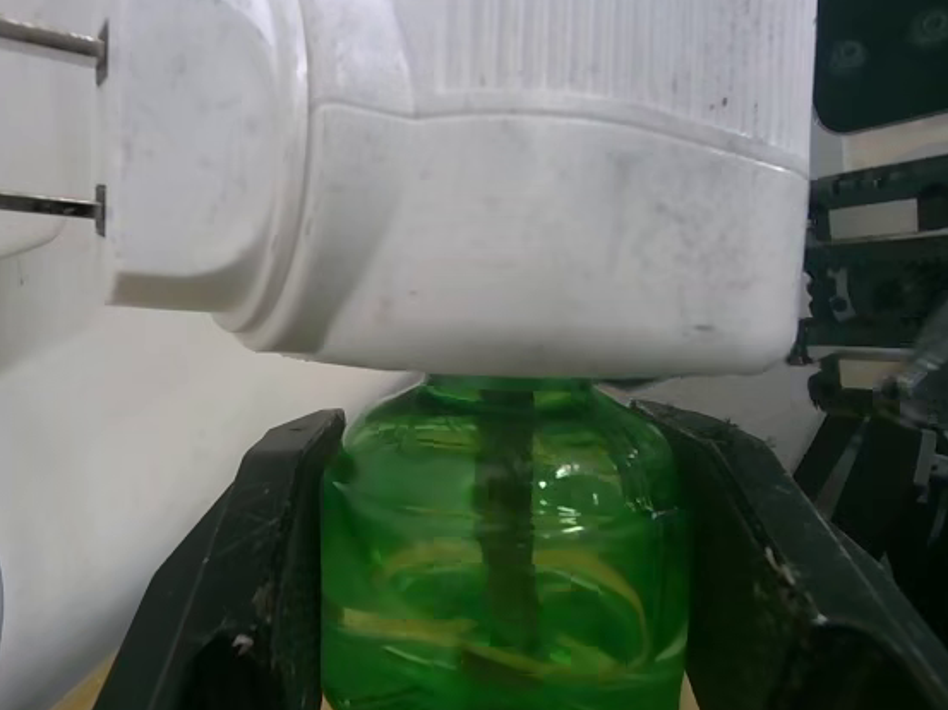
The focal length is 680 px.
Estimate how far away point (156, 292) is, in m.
0.058
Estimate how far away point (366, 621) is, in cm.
7.2
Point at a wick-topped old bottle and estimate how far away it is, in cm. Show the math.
Position in the image: (508, 530)
Edges: (323, 579), (688, 579)
Size in pixels = 688 - 323 = 365 px
Real size ≈ 4.0 cm
Depth = focal length * real size / size in pixels = 680 * 4.0 / 365 = 7.5 cm
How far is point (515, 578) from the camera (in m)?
0.068
